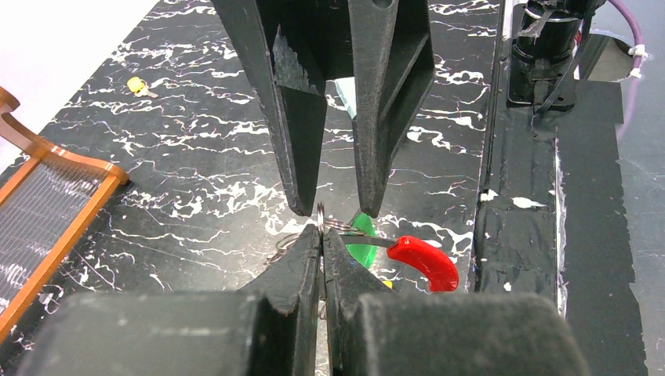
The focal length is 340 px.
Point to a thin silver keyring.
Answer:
(321,214)

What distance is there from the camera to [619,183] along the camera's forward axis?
1.064 ft

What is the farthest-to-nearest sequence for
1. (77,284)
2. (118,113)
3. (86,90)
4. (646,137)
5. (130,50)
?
(130,50) > (86,90) > (118,113) > (77,284) > (646,137)

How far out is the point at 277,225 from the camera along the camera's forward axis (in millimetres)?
379

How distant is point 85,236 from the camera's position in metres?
0.43

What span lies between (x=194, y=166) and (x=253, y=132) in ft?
0.30

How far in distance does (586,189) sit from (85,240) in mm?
571

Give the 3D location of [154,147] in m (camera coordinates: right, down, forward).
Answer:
(-0.250, -0.064, 0.492)

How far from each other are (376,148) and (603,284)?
11.05 inches

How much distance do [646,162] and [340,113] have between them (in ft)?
1.08

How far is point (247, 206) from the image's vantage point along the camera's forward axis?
401mm

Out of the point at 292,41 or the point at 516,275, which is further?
the point at 516,275

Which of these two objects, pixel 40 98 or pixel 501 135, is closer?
pixel 501 135

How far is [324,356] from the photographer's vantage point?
297 mm

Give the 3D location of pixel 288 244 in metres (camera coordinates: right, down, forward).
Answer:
(-0.040, 0.056, 0.363)

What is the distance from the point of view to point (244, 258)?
366 millimetres

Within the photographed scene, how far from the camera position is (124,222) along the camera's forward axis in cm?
42.9

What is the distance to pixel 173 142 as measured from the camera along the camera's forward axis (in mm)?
489
